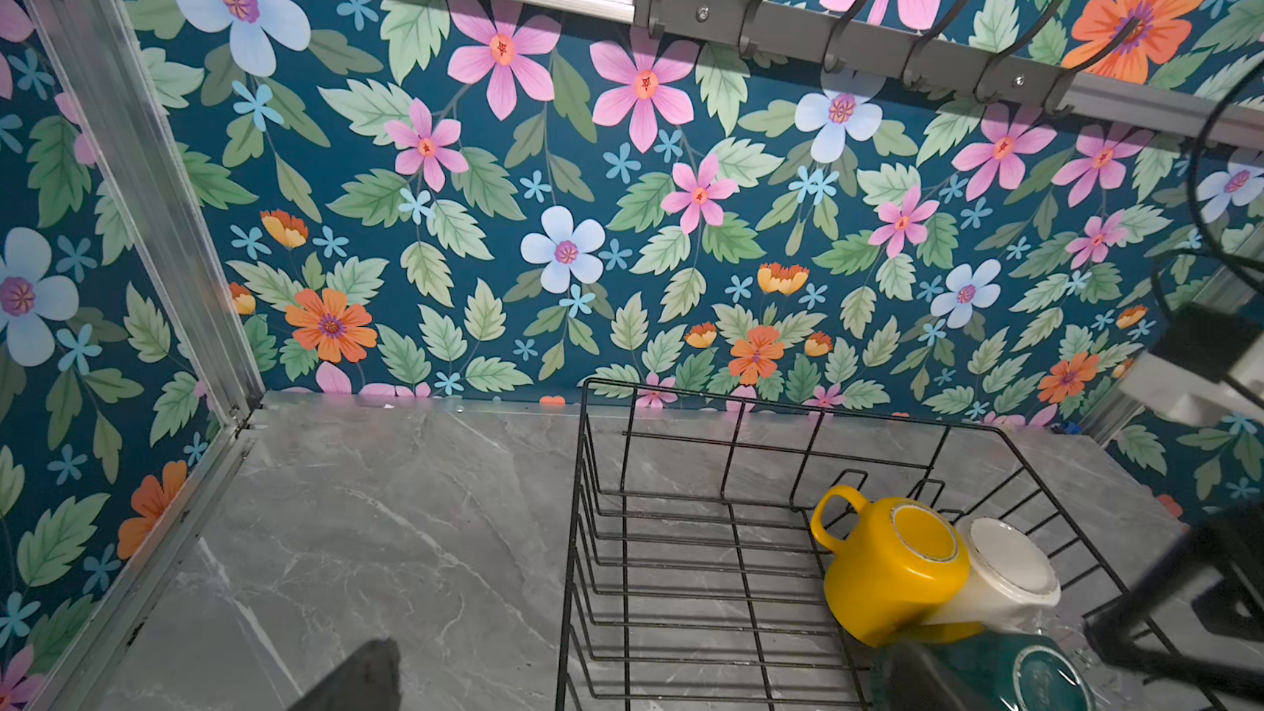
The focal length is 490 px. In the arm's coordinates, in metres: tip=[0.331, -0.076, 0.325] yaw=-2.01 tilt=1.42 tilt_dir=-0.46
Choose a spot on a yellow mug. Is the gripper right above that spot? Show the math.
Yellow mug: at (899, 567)
Spot straight below the gripper: below the image
Error right in the image ~ 0.230 m
Error up in the image ~ 0.176 m
Image right, in the arm's axes = (cos(yaw), sin(yaw)) = (cos(-2.01), sin(-2.01)) = (-0.425, -0.905)
Image up, in the arm's axes = (-sin(yaw), cos(yaw)) = (0.905, -0.425)
Move = error right * image right + error up * image up = 0.230 * (-0.425, -0.905) + 0.176 * (0.905, -0.425) = (0.062, -0.283) m
New position = tip + move = (0.331, -0.076) + (0.062, -0.283) = (0.393, -0.359) m
Distance to move = sqrt(0.062**2 + (-0.283)**2) = 0.290 m
Lined up (within 0.02 m)? 0.290 >= 0.02, so no
